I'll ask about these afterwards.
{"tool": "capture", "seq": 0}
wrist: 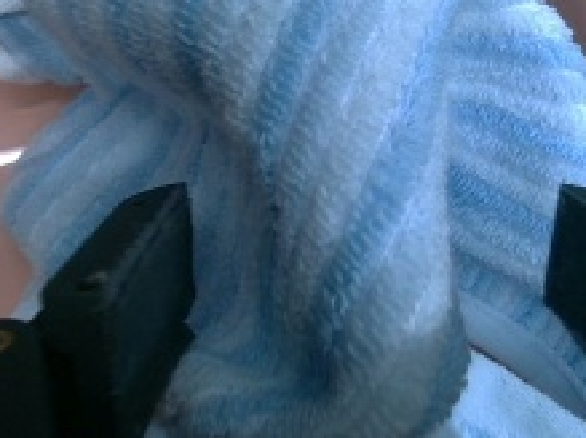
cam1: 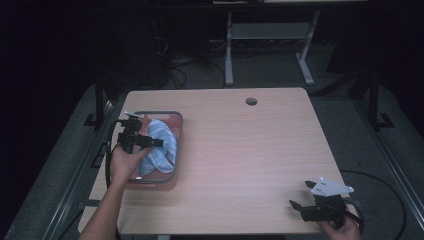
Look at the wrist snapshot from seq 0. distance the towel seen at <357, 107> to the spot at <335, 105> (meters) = 0.003
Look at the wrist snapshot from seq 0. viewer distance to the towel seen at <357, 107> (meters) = 0.074
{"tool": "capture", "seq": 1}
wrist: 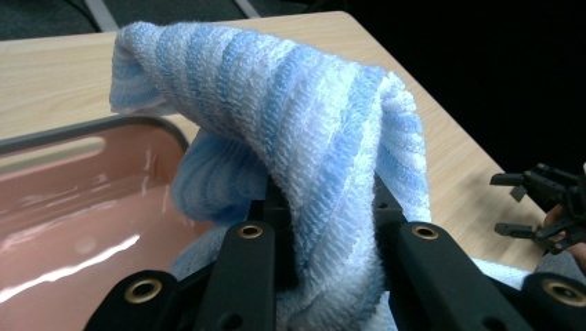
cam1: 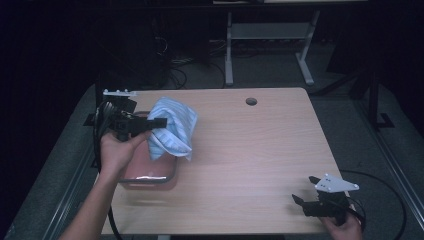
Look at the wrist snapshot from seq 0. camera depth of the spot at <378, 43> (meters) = 0.075
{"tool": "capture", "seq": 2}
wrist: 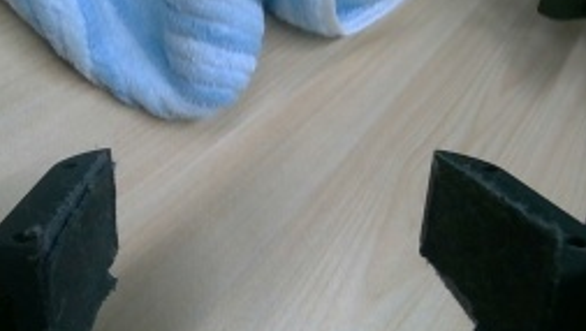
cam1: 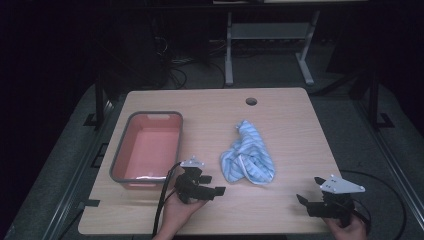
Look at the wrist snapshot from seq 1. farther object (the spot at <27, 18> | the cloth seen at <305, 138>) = spot at <27, 18>
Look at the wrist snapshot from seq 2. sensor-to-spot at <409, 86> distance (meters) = 0.237
